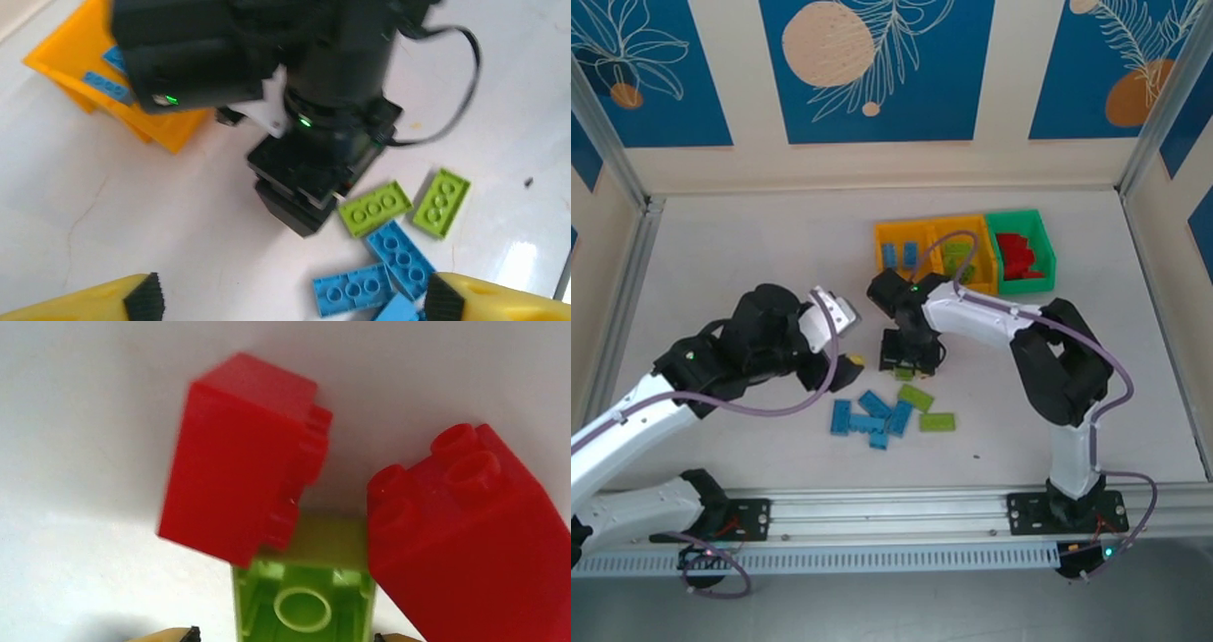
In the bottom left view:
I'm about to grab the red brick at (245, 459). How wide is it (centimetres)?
2.4 cm.
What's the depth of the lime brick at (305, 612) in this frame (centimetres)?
9.5 cm.
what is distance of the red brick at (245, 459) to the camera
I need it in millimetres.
66 mm.
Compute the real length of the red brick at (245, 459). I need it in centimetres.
4.1 cm.
